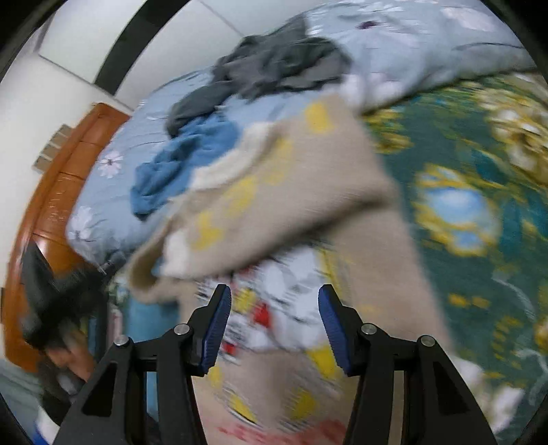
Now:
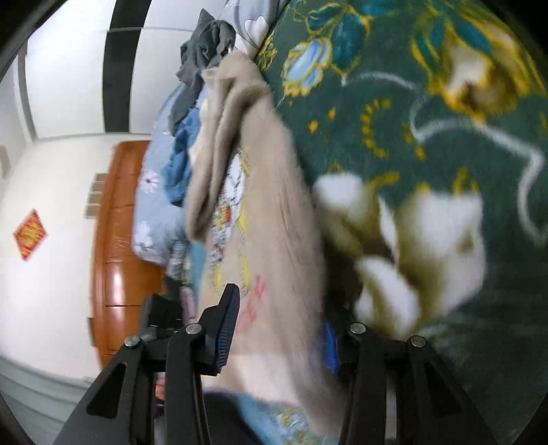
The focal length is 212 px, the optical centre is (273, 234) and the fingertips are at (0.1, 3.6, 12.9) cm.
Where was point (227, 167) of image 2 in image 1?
[280, 251]
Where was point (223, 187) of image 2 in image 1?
[256, 268]
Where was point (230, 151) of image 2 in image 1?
[299, 236]
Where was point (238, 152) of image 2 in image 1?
[316, 247]
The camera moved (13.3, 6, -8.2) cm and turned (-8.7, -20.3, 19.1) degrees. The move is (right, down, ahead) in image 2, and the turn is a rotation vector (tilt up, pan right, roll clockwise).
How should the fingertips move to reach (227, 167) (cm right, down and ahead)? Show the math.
Same point in image 1: (280, 251)
Lens distortion: small
Without the rotation = (280, 251) rotated by (8.7, 20.3, -19.1) degrees = (358, 202)
Shift in x = 358 - 227 = 131 px
Pixels from centre = 358 - 273 = 85 px
Depth = (focal length · move right - pixels from centre · move ahead) / shift = (212 · 13.3 - 85 · (-8.2)) / 131 = (2819.6 - (-697)) / 131 = 3516.6 / 131 = 26.8 cm
Right of the camera ≈ -6.1 cm
Down from the camera ≈ -9.0 cm
From the fingertips = (right, down, depth) - fingertips = (-6.1, -9.0, 26.8) - (0.1, 3.6, 12.9) = (-6.2, -12.6, 13.9) cm
Is that point where the fingertips would close? no
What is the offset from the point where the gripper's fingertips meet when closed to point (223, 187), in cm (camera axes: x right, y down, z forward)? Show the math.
Same point in image 1: (256, 268)
Lens distortion: small
Without the rotation = (256, 268) rotated by (8.7, 20.3, -19.1) degrees = (338, 227)
Shift in x = 338 - 223 = 115 px
Pixels from centre = 338 - 273 = 65 px
Depth = (focal length · move right - pixels from centre · move ahead) / shift = (212 · 13.3 - 65 · (-8.2)) / 115 = (2819.6 - (-533)) / 115 = 3352.6 / 115 = 29.2 cm
Right of the camera ≈ -7.1 cm
Down from the camera ≈ -6.8 cm
From the fingertips = (right, down, depth) - fingertips = (-7.1, -6.8, 29.2) - (0.1, 3.6, 12.9) = (-7.2, -10.4, 16.3) cm
Is that point where the fingertips would close? no
